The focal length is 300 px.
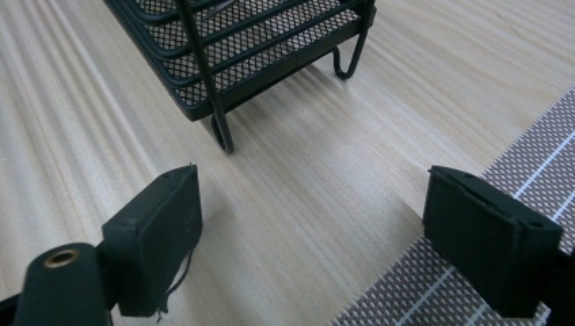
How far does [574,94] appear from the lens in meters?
0.13

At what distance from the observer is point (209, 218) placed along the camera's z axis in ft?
0.34

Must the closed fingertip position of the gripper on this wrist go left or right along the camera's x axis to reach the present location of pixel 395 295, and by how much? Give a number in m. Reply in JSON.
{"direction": "right", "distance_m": 0.024}

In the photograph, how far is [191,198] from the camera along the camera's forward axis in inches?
3.20

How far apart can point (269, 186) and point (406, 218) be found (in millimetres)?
50

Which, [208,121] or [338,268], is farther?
[208,121]

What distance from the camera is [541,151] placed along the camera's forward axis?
115 mm

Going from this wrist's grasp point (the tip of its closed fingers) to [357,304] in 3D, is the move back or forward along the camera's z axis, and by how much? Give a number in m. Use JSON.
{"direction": "back", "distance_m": 0.023}

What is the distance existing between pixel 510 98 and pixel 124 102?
0.17m

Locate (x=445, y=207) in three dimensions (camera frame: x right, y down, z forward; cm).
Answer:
(4.2, 1.2, 7.8)

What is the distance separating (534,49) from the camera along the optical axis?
0.475 feet

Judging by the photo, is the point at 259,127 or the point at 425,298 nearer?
the point at 425,298

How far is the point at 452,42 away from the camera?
14.7 cm

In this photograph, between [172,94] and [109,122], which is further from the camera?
[109,122]

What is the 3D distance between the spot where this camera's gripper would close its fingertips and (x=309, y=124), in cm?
2.5

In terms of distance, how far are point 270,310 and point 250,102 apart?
8.2cm

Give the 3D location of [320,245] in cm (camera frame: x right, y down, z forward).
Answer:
(1.1, 2.8, 9.9)

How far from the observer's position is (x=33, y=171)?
11.3 cm

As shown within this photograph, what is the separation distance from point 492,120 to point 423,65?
3.9 centimetres

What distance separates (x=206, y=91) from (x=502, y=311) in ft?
0.29

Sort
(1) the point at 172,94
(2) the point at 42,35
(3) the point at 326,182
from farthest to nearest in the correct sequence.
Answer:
(2) the point at 42,35
(3) the point at 326,182
(1) the point at 172,94

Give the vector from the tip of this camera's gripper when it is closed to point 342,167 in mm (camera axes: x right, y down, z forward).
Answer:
(12, -5, 1)

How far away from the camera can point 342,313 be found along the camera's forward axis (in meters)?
0.09

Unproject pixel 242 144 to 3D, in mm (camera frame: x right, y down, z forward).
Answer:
(-18, -7, 118)

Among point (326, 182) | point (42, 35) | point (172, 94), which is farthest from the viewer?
point (42, 35)

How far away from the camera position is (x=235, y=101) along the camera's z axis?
0.09 metres

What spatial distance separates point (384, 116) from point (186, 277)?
0.10 m
